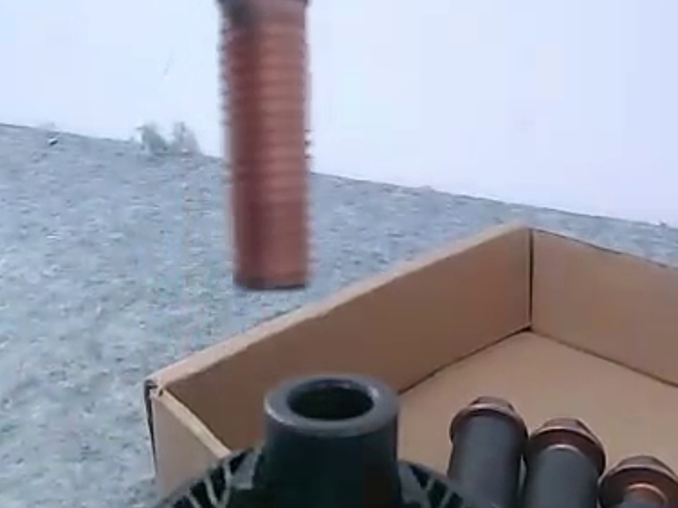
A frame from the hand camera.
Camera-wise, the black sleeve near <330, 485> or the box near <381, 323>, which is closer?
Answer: The black sleeve
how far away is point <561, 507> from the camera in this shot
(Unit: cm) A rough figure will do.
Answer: About 18 centimetres
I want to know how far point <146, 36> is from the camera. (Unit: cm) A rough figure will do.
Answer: About 51 centimetres
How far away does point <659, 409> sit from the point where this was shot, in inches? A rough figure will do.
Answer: About 10 inches
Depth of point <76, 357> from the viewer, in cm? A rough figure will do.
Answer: About 28 centimetres
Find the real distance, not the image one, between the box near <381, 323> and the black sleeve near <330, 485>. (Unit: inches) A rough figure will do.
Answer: About 5 inches
